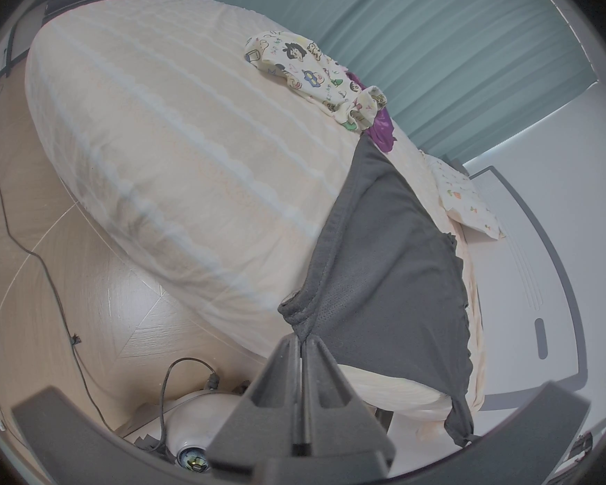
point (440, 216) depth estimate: 23.5 inches
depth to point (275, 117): 8.3 inches
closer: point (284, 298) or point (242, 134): point (284, 298)
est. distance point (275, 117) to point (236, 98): 2.3 inches
